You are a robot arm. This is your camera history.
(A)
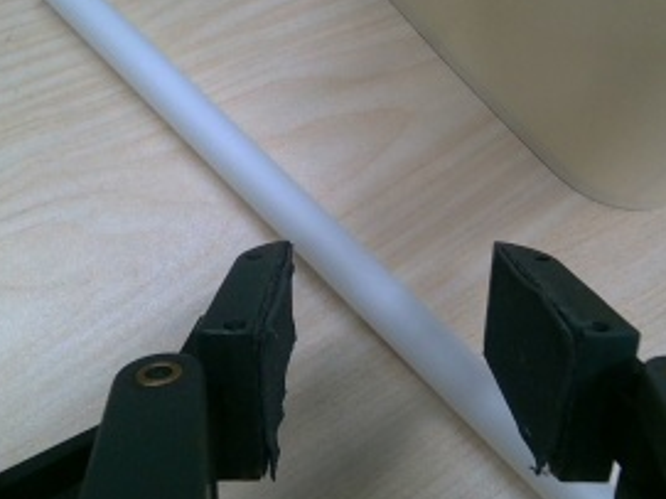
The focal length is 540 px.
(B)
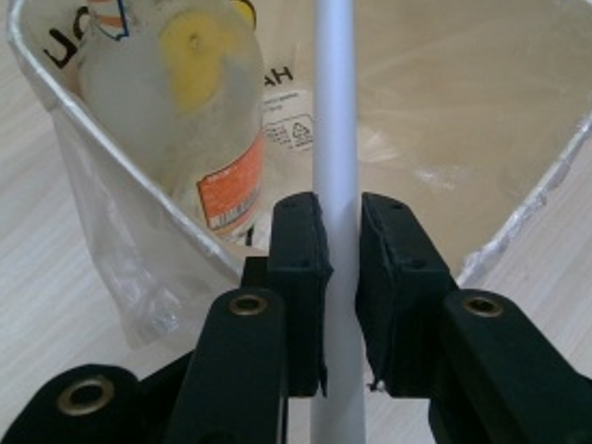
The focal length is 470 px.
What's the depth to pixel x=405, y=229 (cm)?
9.1 cm.

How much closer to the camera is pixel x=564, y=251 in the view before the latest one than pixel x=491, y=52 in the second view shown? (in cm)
6.0 cm.

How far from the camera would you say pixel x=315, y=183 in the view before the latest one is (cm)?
14.2 cm.

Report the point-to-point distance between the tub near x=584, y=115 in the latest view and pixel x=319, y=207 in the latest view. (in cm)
10.0 cm.

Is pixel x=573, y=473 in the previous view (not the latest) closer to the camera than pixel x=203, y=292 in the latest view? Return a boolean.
True

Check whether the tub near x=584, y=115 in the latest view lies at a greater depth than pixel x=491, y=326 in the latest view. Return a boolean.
True

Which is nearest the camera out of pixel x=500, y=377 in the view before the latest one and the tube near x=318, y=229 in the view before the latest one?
Pixel x=500, y=377 in the view before the latest one.

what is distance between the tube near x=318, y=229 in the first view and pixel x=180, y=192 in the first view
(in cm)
3.8 cm.

